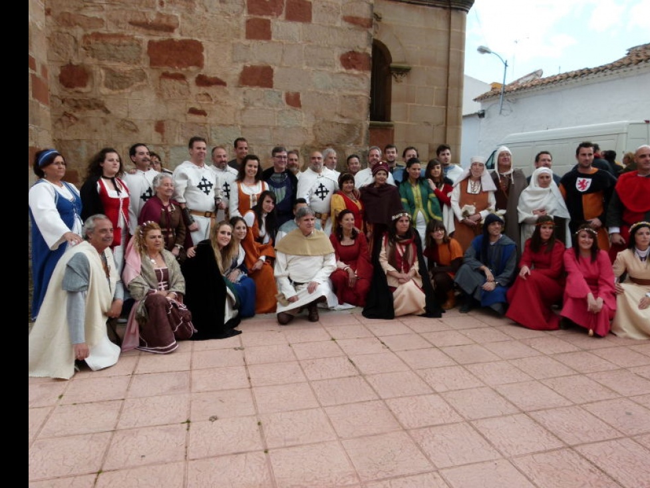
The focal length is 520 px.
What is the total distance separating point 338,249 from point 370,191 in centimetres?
83

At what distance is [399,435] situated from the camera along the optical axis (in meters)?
2.88

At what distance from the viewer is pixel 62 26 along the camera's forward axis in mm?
6323

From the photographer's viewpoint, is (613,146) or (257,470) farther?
(613,146)

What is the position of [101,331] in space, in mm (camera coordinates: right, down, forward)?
(-1684, 663, 4038)

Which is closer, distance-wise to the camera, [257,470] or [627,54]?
[257,470]

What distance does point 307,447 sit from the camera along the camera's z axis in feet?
9.08

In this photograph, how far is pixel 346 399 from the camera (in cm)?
338

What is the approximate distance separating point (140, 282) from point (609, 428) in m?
3.60

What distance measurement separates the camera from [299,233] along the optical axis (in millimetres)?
5574

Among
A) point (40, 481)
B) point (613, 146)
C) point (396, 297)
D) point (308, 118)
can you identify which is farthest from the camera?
point (613, 146)

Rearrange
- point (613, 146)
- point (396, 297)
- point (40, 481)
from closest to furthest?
point (40, 481) → point (396, 297) → point (613, 146)

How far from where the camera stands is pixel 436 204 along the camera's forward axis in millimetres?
6340

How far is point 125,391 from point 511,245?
398 centimetres

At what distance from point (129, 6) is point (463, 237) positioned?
4.90 m

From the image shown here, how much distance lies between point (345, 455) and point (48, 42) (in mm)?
6030

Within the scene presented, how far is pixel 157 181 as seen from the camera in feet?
17.1

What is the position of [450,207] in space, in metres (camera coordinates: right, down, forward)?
(1.55, -0.45, 6.33)

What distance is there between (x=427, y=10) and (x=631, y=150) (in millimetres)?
4642

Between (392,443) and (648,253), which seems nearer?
(392,443)

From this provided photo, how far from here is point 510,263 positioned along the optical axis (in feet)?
17.9

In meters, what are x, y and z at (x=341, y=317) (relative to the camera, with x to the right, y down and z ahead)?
(0.17, 0.76, 5.41)

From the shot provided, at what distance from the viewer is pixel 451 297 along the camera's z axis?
5.76 meters
